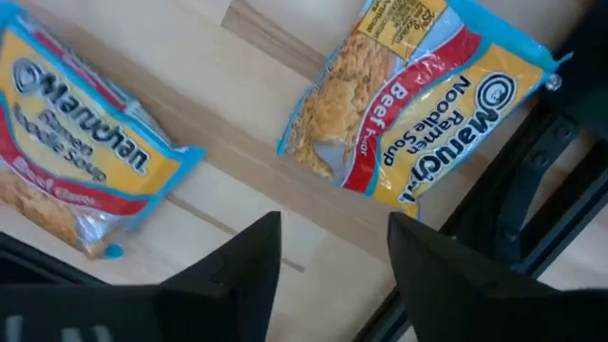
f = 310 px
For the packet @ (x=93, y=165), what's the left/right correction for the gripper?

Best guess: 0.150 m left.

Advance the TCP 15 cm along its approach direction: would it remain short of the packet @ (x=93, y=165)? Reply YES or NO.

NO

